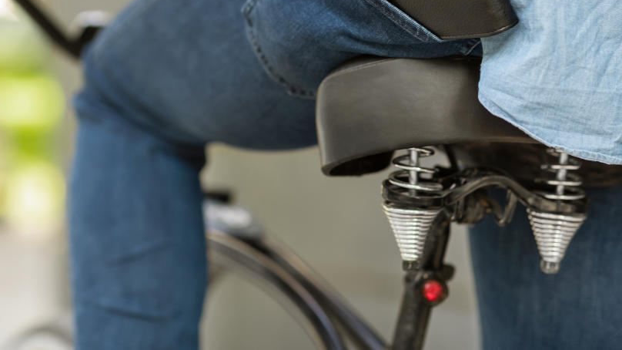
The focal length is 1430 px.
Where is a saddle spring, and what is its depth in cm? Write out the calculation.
Pixel: (557, 223)
Opposite edges: (548, 274), (566, 153)
Apparent size = sqrt((566 - 548)^2 + (274 - 153)^2) = 122 px
True size: about 8.1 cm
Depth = focal length * true size / apparent size = 1430 * 8.1 / 122 = 94.9 cm
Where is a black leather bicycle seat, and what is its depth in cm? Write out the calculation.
Pixel: (402, 111)
Opposite edges: (317, 120), (526, 134)
Apparent size = sqrt((526 - 317)^2 + (134 - 120)^2) = 209 px
True size: about 13.1 cm
Depth = focal length * true size / apparent size = 1430 * 13.1 / 209 = 89.6 cm
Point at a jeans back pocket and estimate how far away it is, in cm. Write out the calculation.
Pixel: (328, 15)
Opposite edges: (248, 0), (471, 42)
Apparent size = sqrt((471 - 248)^2 + (42 - 0)^2) = 227 px
True size: about 14.5 cm
Depth = focal length * true size / apparent size = 1430 * 14.5 / 227 = 91.3 cm
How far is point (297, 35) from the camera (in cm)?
92.3
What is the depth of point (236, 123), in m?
1.04
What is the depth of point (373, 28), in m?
0.90
